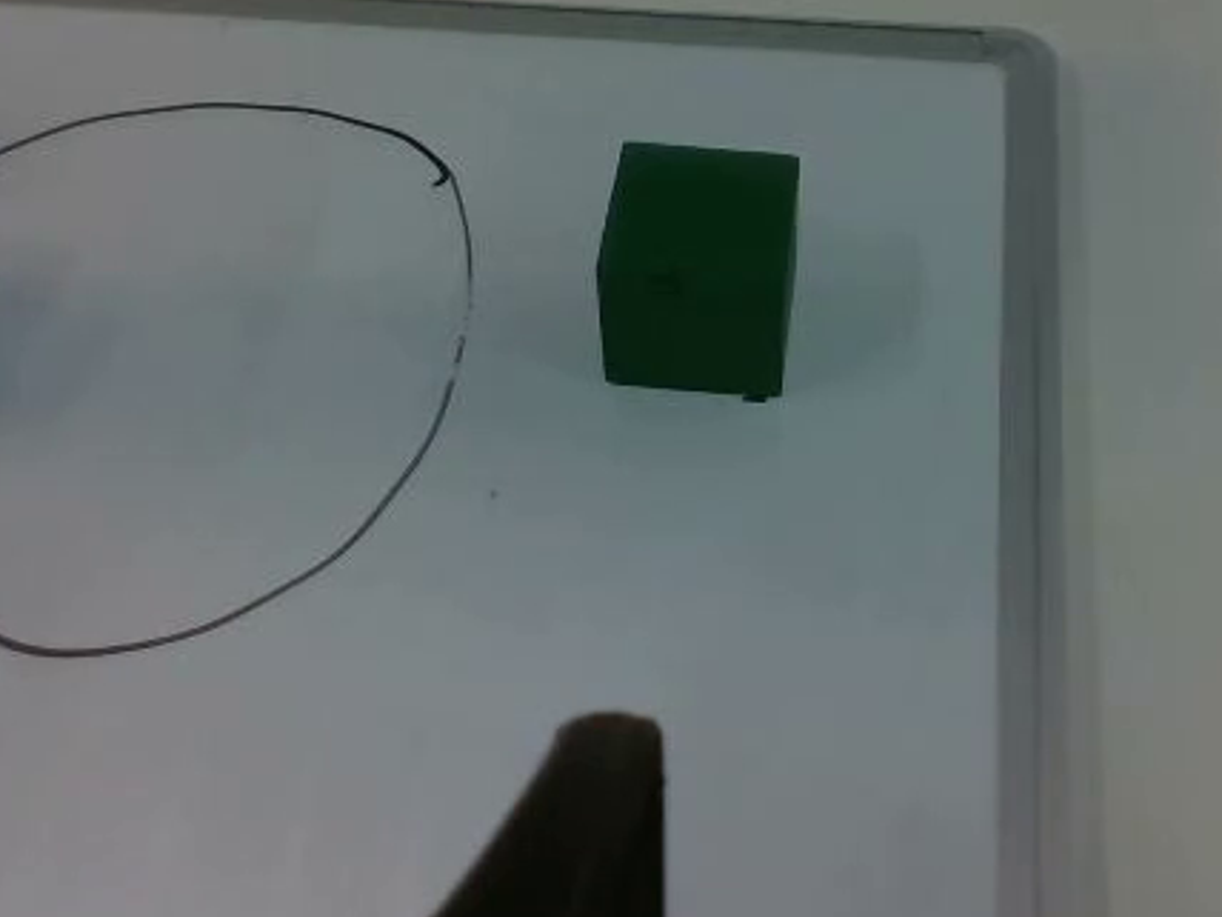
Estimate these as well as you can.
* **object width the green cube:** 50 mm
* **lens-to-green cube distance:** 449 mm
